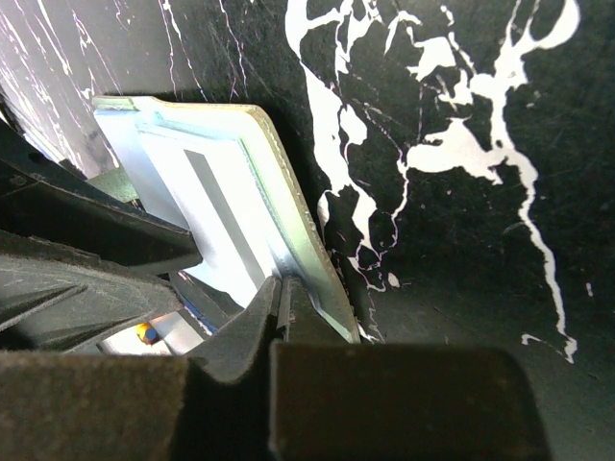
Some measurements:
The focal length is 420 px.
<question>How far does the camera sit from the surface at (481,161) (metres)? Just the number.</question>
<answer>0.072</answer>
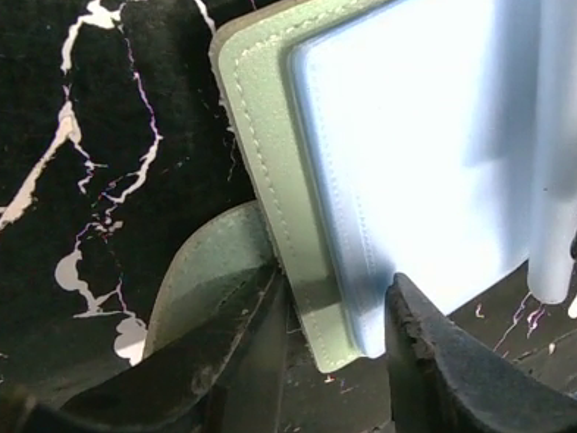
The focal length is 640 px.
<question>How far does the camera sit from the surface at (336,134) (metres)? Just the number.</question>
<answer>0.117</answer>
